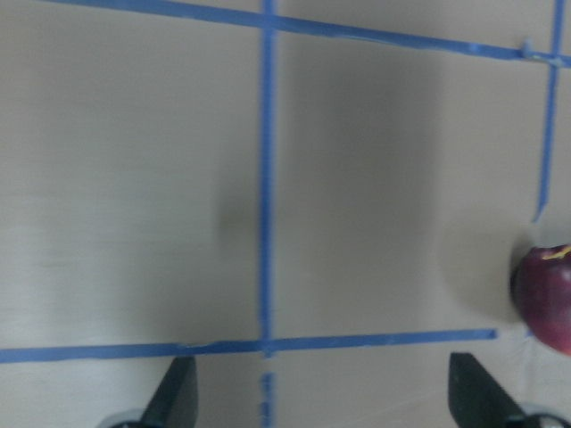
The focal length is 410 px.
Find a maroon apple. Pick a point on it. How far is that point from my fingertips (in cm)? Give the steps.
Where the fingertips would meet: pixel (320, 363), depth ≈ 16.0 cm
Maroon apple: pixel (542, 276), depth ≈ 33.1 cm
Ahead = object depth - fingertip depth = 33.1 - 16.0 = 17.1 cm
Right of the fingertips ≈ 19.1 cm
Down from the fingertips ≈ -0.8 cm
Straight-line distance = √(ahead² + right² + down²) = √(17.1² + 19.1² + (-0.8)²) = 25.6 cm
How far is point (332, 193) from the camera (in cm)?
31.9
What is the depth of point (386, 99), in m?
0.32
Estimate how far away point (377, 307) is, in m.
0.34
